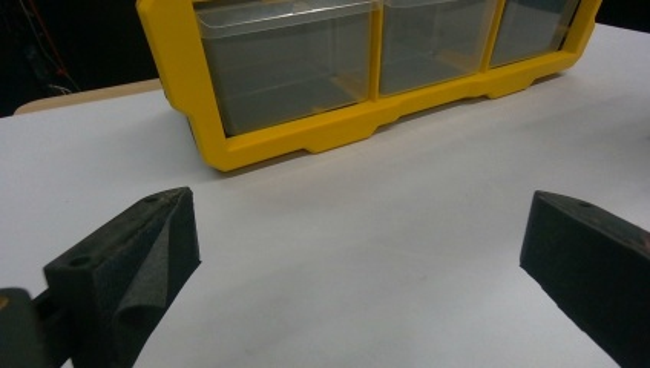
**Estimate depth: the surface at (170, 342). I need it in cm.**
I'd estimate 14.1 cm.

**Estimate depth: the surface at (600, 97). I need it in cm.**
I'd estimate 31.8 cm.

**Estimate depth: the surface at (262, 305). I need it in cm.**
I'd estimate 15.3 cm.

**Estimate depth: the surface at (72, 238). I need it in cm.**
I'd estimate 18.9 cm.

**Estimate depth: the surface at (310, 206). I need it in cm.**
I'd estimate 20.7 cm.

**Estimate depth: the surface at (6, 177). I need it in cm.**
I'd estimate 23.8 cm.

